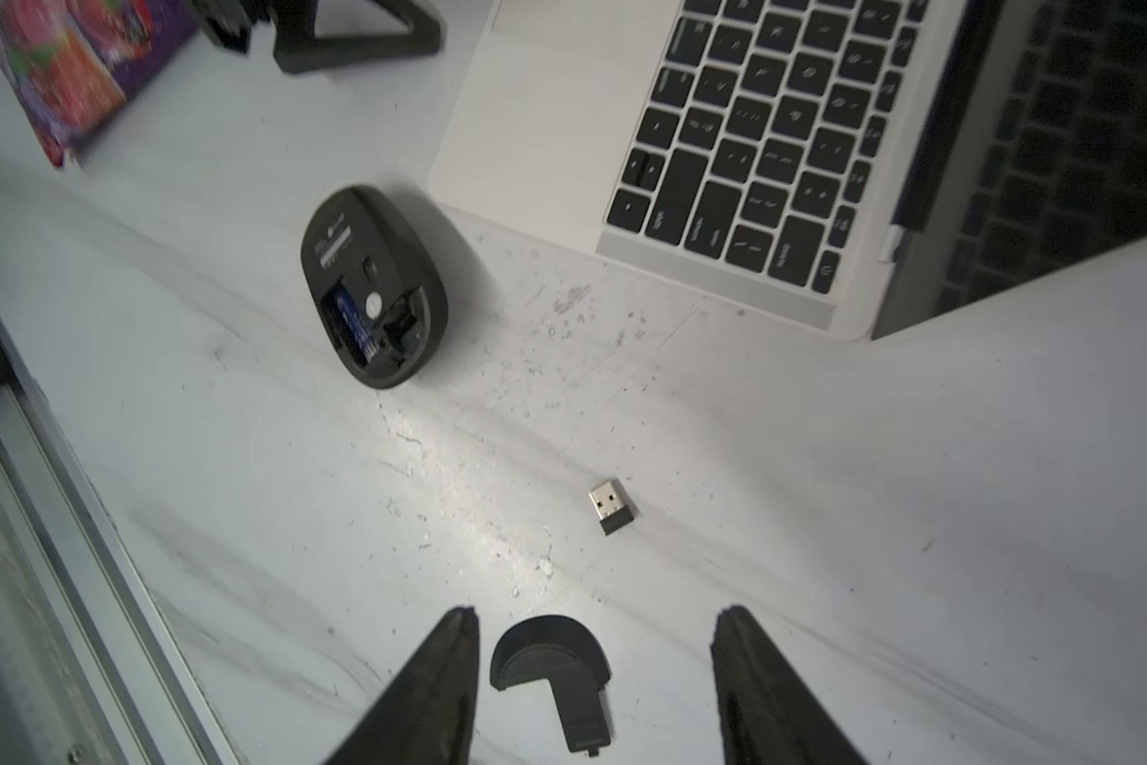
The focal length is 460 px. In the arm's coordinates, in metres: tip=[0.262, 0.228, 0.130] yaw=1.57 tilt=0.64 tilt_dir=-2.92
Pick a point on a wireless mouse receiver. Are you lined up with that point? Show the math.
Wireless mouse receiver: at (612, 508)
Spot straight below the gripper: (641, 533)
Offset right in the picture: about -0.013 m
Offset up in the picture: about 0.010 m
Picture right, in the arm's axes = (cos(yaw), sin(yaw)) = (cos(1.57), sin(1.57)) = (0.001, 1.000)
Picture up, in the arm's axes = (-sin(yaw), cos(yaw)) = (-1.000, 0.001)
Move = offset right * picture right + offset up * picture up = -0.013 * (0.001, 1.000) + 0.010 * (-1.000, 0.001) = (-0.010, -0.013) m
New position = tip + move = (0.262, 0.228) + (-0.010, -0.013) = (0.252, 0.215) m
Length of the move = sqrt((-0.010)^2 + (-0.013)^2) = 0.016 m
Lined up (within 0.02 m)? 0.016 < 0.02, so yes
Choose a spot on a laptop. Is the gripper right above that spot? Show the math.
Laptop: at (548, 103)
Spot straight below the gripper: (641, 533)
Offset right in the picture: about -0.046 m
Offset up in the picture: about 0.199 m
Picture right, in the arm's axes = (cos(yaw), sin(yaw)) = (cos(1.57), sin(1.57)) = (0.001, 1.000)
Picture up, in the arm's axes = (-sin(yaw), cos(yaw)) = (-1.000, 0.001)
Move = offset right * picture right + offset up * picture up = -0.046 * (0.001, 1.000) + 0.199 * (-1.000, 0.001) = (-0.199, -0.046) m
New position = tip + move = (0.262, 0.228) + (-0.199, -0.046) = (0.063, 0.182) m
Length of the move = sqrt((-0.199)^2 + (-0.046)^2) = 0.204 m
Lined up (within 0.02 m)? 0.204 >= 0.02, so no
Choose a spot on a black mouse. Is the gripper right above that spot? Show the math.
Black mouse: at (374, 287)
Spot straight below the gripper: (641, 533)
Offset right in the picture: about -0.121 m
Offset up in the picture: about 0.104 m
Picture right, in the arm's axes = (cos(yaw), sin(yaw)) = (cos(1.57), sin(1.57)) = (0.001, 1.000)
Picture up, in the arm's axes = (-sin(yaw), cos(yaw)) = (-1.000, 0.001)
Move = offset right * picture right + offset up * picture up = -0.121 * (0.001, 1.000) + 0.104 * (-1.000, 0.001) = (-0.104, -0.121) m
New position = tip + move = (0.262, 0.228) + (-0.104, -0.121) = (0.158, 0.107) m
Length of the move = sqrt((-0.104)^2 + (-0.121)^2) = 0.160 m
Lined up (within 0.02 m)? 0.160 >= 0.02, so no
